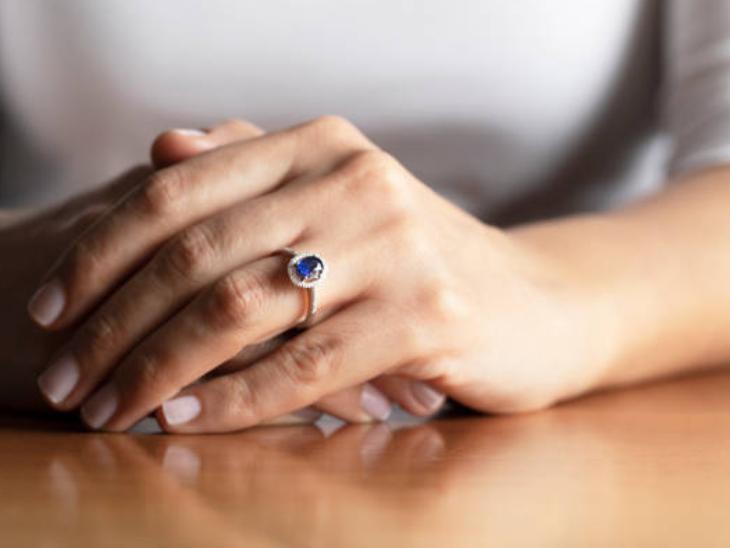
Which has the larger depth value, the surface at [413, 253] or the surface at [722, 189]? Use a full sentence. Out of the surface at [413, 253] and the surface at [722, 189], the one further from the camera is the surface at [722, 189].
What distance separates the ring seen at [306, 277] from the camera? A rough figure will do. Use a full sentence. Along the camera's viewing axis, the ring seen at [306, 277] is 16 inches out.
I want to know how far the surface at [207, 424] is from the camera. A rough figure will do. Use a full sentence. The surface at [207, 424] is at a depth of 16 inches.
